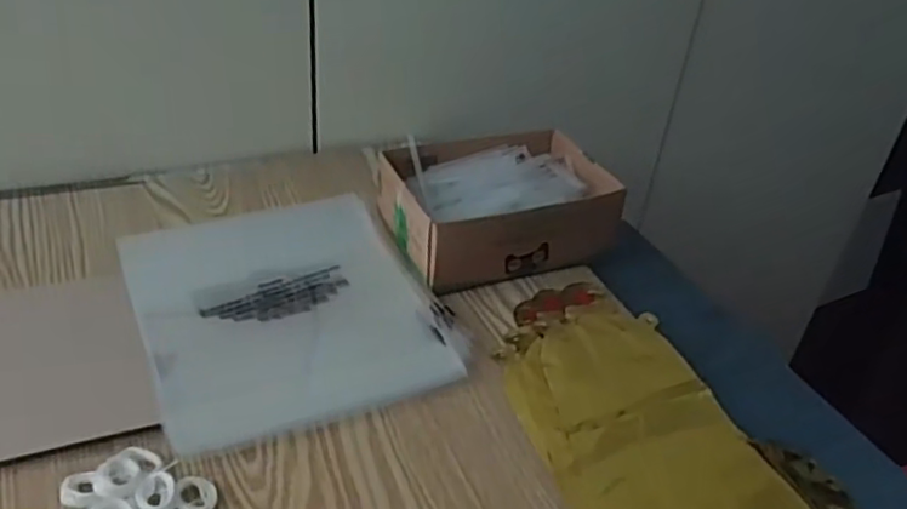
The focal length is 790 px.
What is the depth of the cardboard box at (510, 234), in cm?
68.6
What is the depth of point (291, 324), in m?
0.59
